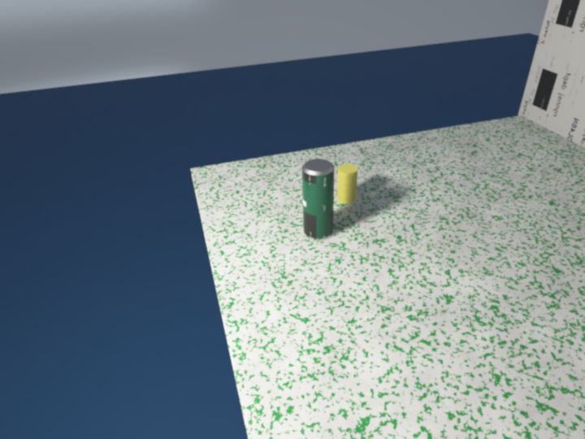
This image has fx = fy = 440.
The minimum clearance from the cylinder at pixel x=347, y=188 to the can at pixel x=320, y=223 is 3 in.
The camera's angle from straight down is 55°.
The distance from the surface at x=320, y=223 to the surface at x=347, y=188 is 5 in.
